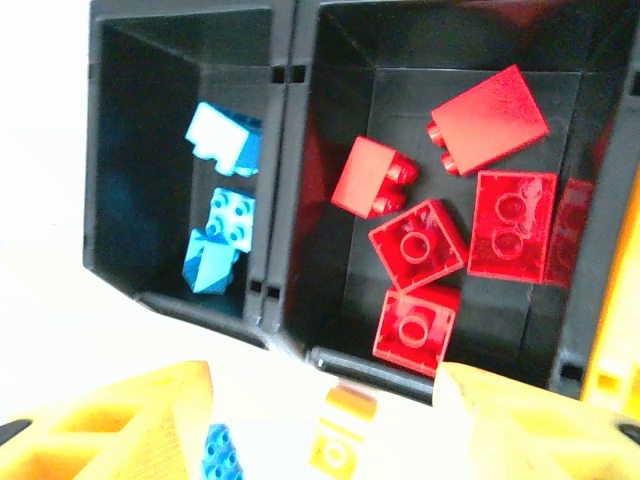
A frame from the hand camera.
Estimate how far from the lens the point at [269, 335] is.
That's 6.9 inches.
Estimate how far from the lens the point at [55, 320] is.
That's 14.2 inches.
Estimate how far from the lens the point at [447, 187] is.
That's 8.1 inches.
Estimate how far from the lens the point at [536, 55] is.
That's 6.6 inches.
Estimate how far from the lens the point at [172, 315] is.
That's 9.9 inches.
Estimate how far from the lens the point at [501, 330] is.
That's 8.0 inches.
